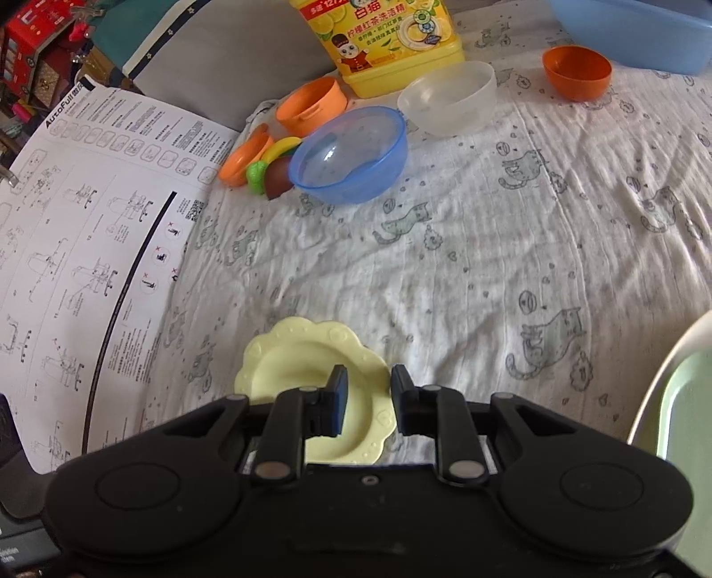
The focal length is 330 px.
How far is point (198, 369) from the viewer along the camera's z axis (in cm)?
28.3

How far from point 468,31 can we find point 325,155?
0.26m

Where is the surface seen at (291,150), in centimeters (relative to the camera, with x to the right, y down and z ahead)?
(-9.0, -16.5, 35.0)

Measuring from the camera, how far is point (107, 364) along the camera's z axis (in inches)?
13.87

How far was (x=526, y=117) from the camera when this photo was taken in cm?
22.9

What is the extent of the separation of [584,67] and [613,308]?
22.8cm

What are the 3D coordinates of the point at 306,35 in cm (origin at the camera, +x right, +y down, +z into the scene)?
(-9.9, -40.8, 39.9)

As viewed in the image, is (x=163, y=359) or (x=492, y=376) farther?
(x=163, y=359)

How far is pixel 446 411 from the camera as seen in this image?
82mm

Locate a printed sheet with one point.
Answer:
(80, 267)

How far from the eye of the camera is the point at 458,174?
0.777 feet

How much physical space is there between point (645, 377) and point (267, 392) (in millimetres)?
204

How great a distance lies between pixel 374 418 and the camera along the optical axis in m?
0.14

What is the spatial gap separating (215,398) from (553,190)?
0.31 metres

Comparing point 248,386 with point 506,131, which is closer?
point 248,386

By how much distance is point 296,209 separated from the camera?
315 mm

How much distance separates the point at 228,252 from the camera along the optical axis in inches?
13.60

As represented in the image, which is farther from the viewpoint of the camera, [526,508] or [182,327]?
[182,327]
